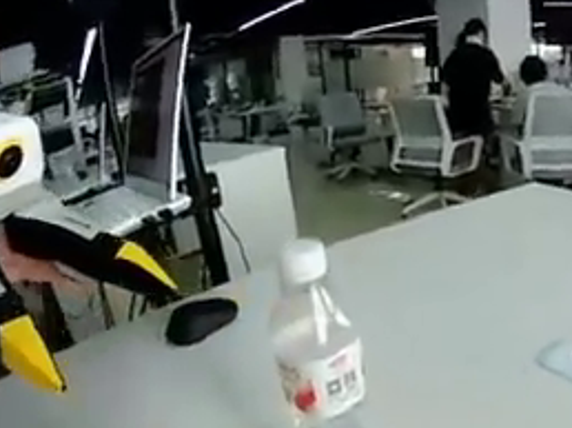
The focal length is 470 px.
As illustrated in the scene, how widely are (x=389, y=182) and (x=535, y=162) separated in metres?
1.866

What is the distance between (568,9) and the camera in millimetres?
2856

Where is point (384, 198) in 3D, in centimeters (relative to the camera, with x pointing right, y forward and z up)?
(83.7, 396.1, 13.9)

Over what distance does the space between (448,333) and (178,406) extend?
0.993 feet

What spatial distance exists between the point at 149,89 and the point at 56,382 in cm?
64.1

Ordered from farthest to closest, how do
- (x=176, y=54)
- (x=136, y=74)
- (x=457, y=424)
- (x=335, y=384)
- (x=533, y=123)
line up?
1. (x=533, y=123)
2. (x=136, y=74)
3. (x=176, y=54)
4. (x=457, y=424)
5. (x=335, y=384)

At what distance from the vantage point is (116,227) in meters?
0.604

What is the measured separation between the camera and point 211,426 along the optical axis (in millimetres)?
405

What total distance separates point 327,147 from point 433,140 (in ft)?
6.253

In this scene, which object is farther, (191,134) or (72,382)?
(191,134)

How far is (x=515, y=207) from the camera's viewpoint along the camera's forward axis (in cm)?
86.9

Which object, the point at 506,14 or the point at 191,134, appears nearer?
the point at 191,134

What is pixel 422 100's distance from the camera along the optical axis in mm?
3045

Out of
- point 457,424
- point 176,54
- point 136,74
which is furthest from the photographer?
point 136,74

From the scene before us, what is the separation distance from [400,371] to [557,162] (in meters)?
2.658

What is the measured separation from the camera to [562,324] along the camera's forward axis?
1.449ft

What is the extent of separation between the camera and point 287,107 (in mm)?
5837

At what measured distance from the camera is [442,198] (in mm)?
3353

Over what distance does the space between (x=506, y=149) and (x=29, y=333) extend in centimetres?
311.7

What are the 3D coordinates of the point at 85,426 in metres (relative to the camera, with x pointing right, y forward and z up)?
(-0.231, 0.439, -0.209)

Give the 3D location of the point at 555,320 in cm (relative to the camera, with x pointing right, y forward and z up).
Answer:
(30.0, 45.2, -11.3)

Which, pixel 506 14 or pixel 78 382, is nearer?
pixel 78 382

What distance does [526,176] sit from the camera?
8.543 feet
